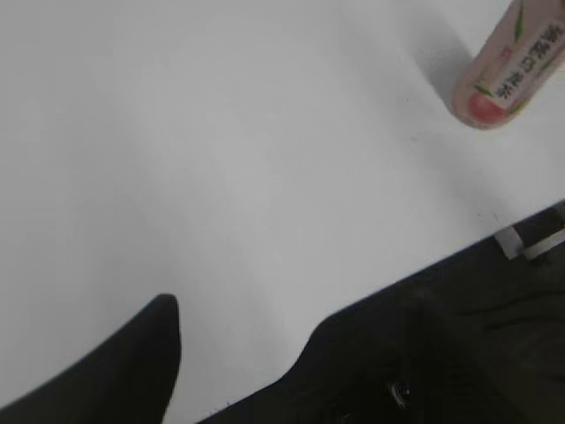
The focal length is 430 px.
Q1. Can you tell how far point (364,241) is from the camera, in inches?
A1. 14.5

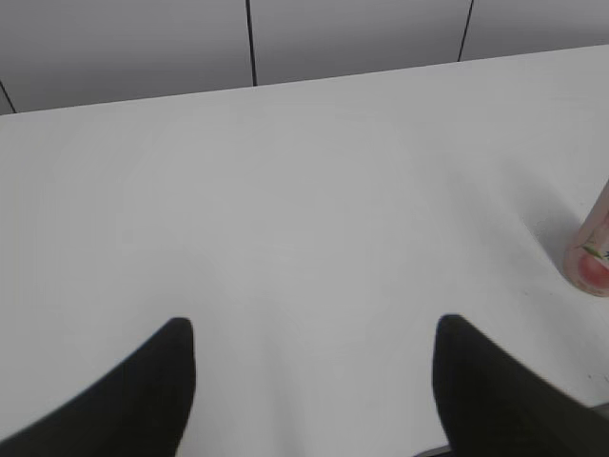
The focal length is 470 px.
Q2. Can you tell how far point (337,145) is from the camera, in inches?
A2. 24.9

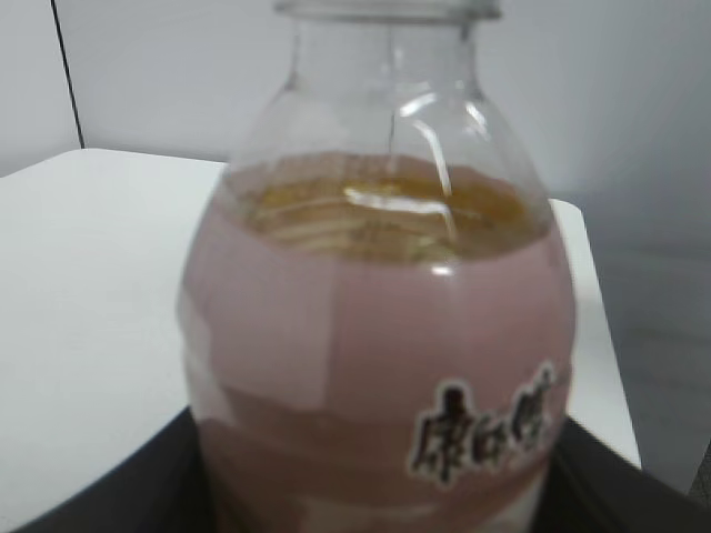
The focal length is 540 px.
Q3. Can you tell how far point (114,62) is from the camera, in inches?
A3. 25.0

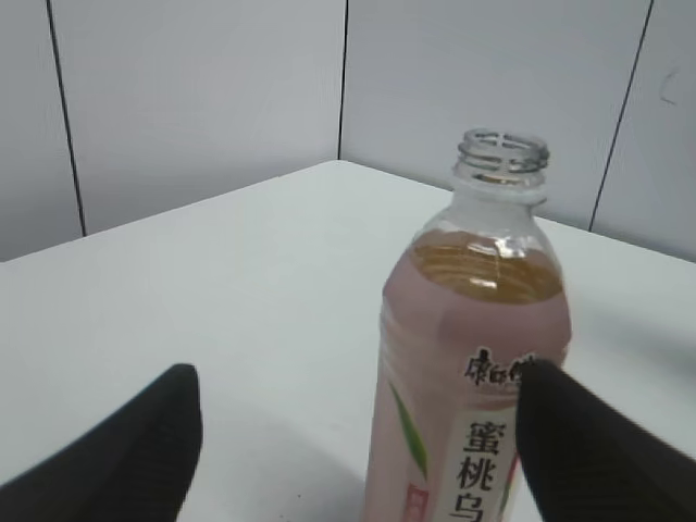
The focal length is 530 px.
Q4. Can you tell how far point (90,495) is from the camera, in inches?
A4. 2.8

